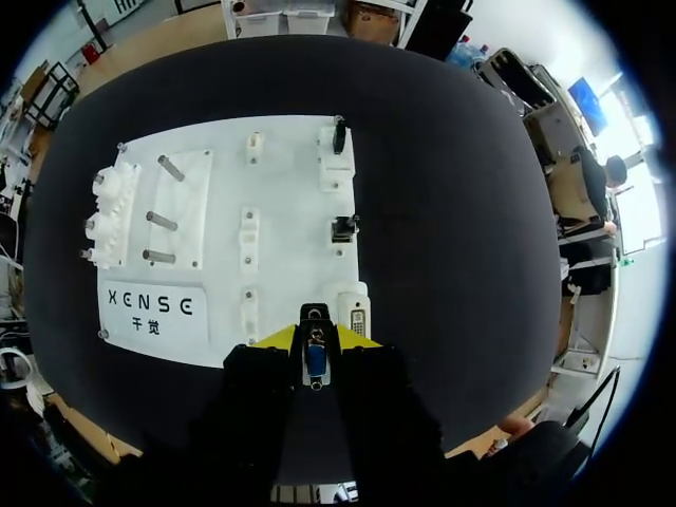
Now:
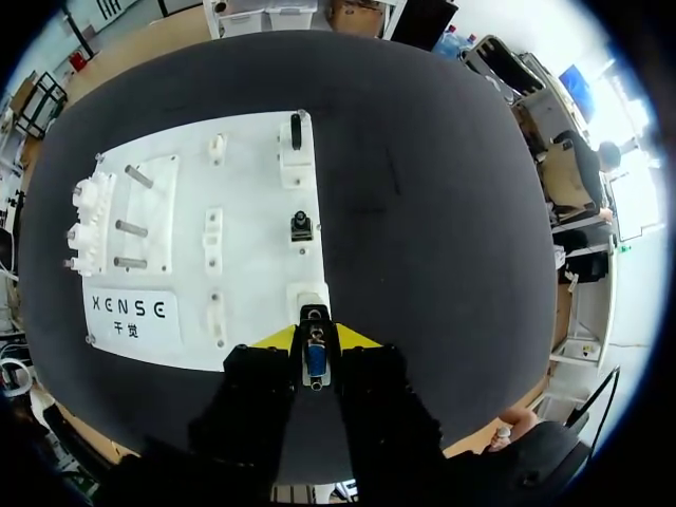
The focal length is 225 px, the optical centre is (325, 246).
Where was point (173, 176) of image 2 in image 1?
[207, 172]
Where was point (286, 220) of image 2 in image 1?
[325, 222]
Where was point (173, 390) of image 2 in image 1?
[193, 389]
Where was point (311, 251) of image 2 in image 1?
[347, 253]
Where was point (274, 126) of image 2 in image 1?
[313, 129]
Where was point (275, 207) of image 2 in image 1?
[312, 209]
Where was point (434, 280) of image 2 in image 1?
[456, 285]
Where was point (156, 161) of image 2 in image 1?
[189, 154]
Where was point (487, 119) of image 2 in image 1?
[504, 134]
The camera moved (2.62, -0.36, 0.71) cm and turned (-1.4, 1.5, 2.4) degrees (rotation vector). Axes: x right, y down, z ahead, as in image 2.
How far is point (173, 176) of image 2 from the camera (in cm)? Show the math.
In image 1: (207, 172)
Lens distortion: too large to triangulate
Estimated depth ≈ 17.4 cm
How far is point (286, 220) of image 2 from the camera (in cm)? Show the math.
In image 1: (325, 222)
Lens distortion: small
Corrected for the turn = (325, 222) rotated by (1.4, -1.5, -2.4) degrees = (318, 217)
Disparity in x = 318 - 286 = 32 px
Pixels from centre = 318 - 325 = -7 px
Depth = (focal length · move right - pixels from centre · move ahead) / disparity = (225 · 2.62 - (-7) · 0.71) / 32 = (589.5 - (-4.97)) / 32 = 594.47 / 32 = 18.6 cm
